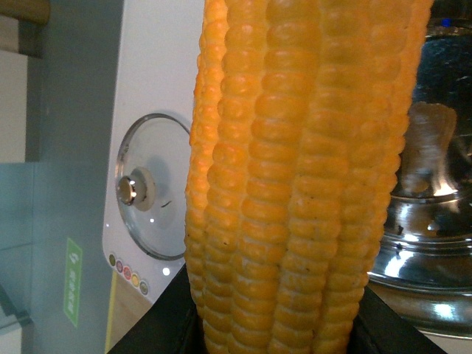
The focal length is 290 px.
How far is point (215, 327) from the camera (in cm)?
6.4
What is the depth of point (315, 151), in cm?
5.4
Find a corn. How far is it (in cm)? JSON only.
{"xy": [304, 90], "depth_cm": 5.4}
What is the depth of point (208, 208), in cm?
6.3
